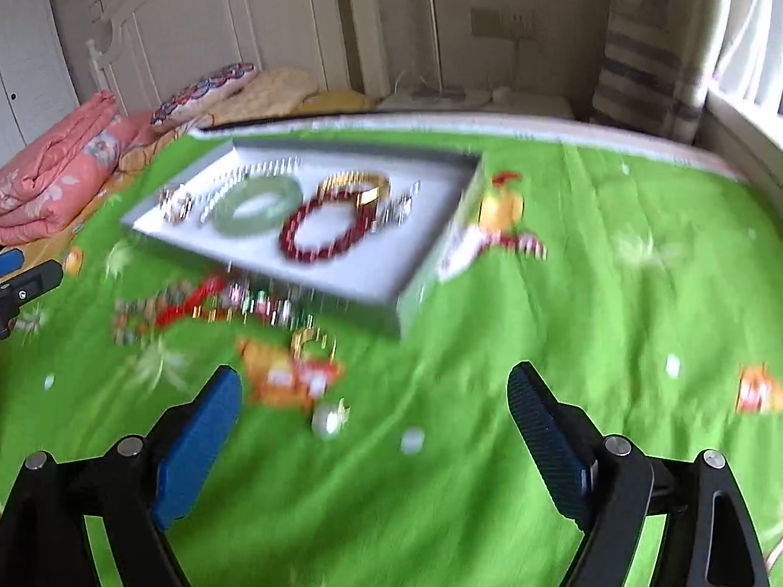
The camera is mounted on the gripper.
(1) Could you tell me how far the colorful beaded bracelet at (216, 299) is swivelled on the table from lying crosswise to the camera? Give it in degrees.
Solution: 3
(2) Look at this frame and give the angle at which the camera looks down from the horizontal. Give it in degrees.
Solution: 46
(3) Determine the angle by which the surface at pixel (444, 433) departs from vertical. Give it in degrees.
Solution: 90
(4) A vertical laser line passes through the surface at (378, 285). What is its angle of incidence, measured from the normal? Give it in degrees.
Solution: 1
